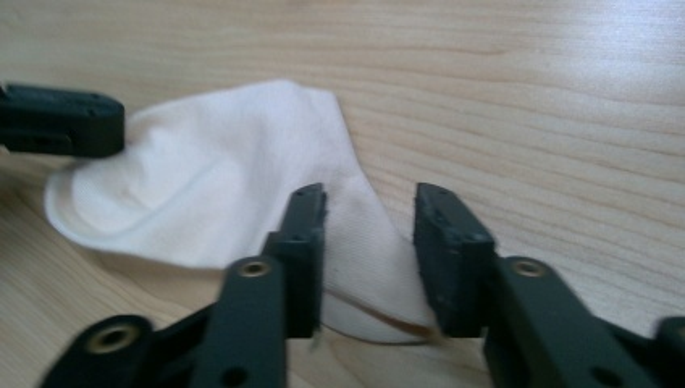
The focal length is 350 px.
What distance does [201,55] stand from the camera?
0.199 metres

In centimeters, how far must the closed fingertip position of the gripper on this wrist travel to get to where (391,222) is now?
1.0

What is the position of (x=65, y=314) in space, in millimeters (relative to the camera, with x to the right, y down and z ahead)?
(-106, 46, 134)

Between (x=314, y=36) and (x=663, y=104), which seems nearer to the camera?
(x=663, y=104)

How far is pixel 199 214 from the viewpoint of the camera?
0.400 ft

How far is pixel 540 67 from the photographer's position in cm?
13.4

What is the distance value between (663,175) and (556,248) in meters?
0.039

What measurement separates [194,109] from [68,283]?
0.288ft

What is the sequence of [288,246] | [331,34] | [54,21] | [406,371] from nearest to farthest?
[288,246] → [406,371] → [331,34] → [54,21]

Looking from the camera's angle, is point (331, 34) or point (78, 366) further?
point (331, 34)

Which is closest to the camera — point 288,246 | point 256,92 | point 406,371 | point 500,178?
point 288,246

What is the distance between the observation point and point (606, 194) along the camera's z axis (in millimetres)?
104

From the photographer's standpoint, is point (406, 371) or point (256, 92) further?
point (256, 92)

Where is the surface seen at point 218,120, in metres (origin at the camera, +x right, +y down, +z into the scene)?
(-0.051, -0.030, 0.144)

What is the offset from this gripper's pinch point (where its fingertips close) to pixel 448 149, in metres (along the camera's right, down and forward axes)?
(0.029, -0.022, 0.014)

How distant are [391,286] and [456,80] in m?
0.090

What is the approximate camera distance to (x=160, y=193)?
5.69 inches

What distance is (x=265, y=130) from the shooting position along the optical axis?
0.429 feet

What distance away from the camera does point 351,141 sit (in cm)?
14.0

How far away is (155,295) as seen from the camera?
5.02 inches

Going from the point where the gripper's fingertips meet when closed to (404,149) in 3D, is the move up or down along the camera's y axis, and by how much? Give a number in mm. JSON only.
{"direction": "up", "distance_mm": 23}

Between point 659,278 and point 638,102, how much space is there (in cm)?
6.1

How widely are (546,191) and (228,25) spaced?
0.192m

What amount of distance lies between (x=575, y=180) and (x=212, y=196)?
121 mm

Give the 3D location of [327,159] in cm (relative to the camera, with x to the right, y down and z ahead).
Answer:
(-0.5, -1.1, 11.8)

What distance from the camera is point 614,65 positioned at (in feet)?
0.413

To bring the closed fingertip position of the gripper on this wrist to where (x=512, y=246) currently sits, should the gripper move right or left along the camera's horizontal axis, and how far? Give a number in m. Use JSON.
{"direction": "right", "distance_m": 0.042}
